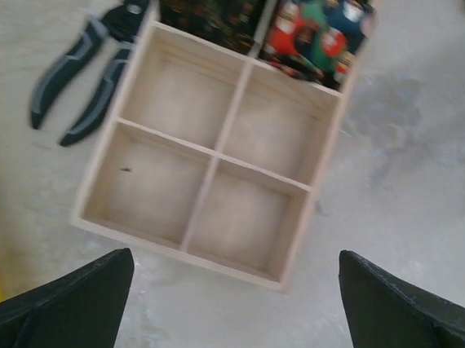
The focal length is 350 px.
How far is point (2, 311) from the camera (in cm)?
8.1
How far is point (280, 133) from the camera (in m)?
0.314
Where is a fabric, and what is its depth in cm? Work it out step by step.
Location: (320, 30)
Edge pixels: (275, 20), (359, 48)
Span in the image = sqrt((359 - 275)**2 + (48 - 20)**2) = 89 px
Actual span ~ 6.4 cm
Distance from the camera = focal length * actual span / span in the image = 350 * 6.4 / 89 = 25.2 cm
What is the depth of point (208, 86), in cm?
30.9
